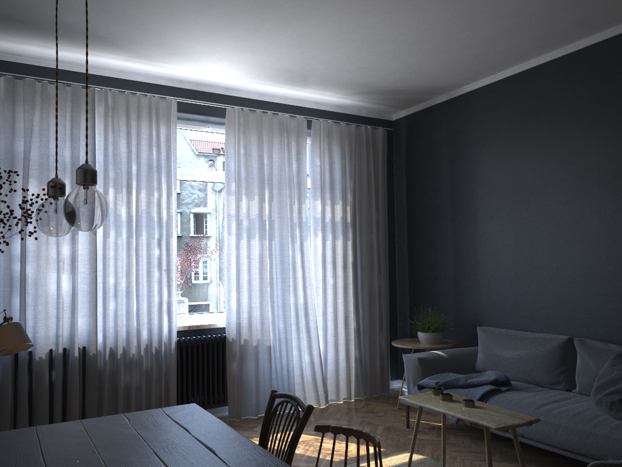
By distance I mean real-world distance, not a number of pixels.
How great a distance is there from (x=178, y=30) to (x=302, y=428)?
9.69 feet

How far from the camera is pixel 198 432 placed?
198cm

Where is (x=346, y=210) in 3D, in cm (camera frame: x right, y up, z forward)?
(36, 32, 539)

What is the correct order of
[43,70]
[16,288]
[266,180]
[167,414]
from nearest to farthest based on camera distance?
[167,414], [16,288], [43,70], [266,180]

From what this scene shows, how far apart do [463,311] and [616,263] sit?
1.54 meters

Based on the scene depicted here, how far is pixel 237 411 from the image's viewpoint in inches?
185

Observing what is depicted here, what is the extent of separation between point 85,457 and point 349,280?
3808mm

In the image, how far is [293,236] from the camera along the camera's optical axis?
199 inches

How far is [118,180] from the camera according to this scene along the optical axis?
430 cm

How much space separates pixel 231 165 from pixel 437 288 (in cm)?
236

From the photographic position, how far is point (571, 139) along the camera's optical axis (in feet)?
13.6

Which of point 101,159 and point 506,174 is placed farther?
point 506,174

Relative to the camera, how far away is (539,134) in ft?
14.4

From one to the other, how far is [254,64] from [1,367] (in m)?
2.99

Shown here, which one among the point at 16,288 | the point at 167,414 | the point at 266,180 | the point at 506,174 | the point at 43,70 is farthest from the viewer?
the point at 266,180

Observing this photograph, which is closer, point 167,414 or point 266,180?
point 167,414

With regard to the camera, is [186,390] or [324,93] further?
[324,93]

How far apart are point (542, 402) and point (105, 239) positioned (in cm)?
337

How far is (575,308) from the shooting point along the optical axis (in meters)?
4.12

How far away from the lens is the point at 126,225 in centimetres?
435

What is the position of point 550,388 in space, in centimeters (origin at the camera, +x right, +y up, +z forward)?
(174, -106, 390)

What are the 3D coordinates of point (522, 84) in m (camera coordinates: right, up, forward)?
(1.78, 1.33, 4.55)

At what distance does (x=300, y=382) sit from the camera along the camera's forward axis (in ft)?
16.5
